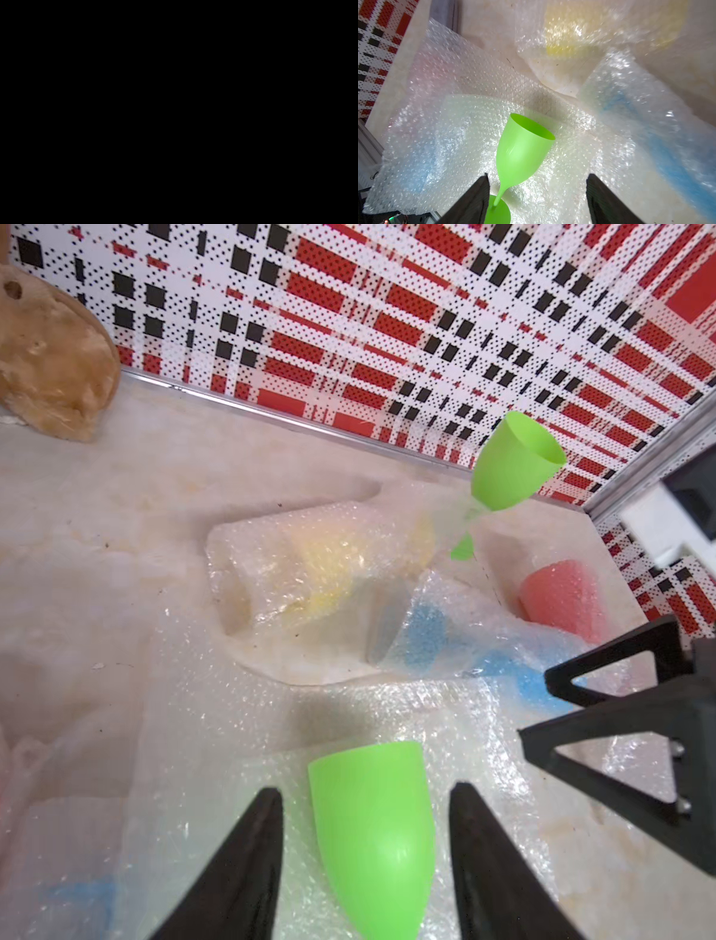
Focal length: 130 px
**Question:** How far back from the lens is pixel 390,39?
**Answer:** 42.3 cm

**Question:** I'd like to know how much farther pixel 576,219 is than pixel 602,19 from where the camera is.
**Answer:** 5.7 cm

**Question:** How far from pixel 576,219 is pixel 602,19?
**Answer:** 28.7 cm

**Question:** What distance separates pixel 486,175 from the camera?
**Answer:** 27.1 cm

